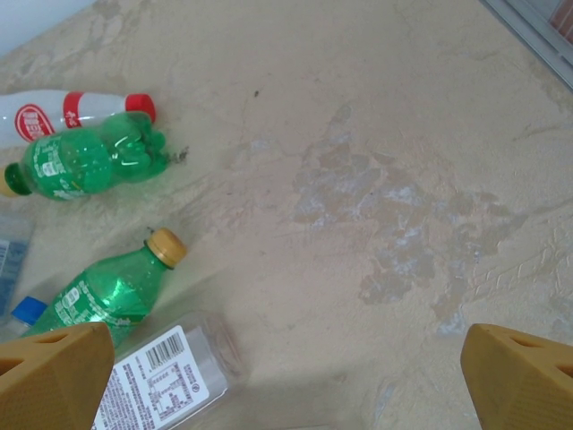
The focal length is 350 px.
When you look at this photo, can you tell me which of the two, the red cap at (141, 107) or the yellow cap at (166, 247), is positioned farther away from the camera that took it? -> the red cap
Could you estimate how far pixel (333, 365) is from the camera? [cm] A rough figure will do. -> approx. 25 cm
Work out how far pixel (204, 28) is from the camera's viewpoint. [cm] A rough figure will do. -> approx. 38 cm
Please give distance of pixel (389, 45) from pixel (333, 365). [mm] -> approx. 281 mm
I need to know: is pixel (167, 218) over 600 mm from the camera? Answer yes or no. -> no
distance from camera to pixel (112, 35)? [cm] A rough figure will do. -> approx. 41 cm
